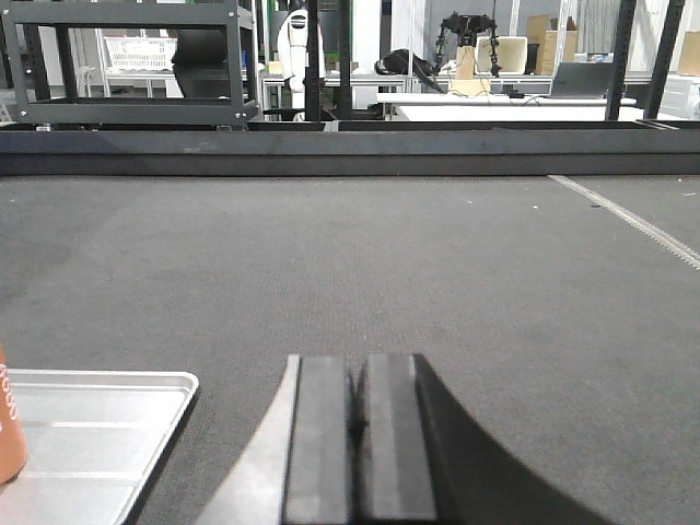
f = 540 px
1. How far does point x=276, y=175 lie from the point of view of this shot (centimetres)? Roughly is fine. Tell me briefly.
That's 100 centimeters.
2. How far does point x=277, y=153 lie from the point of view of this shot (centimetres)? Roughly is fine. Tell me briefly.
That's 98 centimeters.
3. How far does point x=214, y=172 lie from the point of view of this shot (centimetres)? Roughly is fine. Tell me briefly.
That's 100 centimeters.
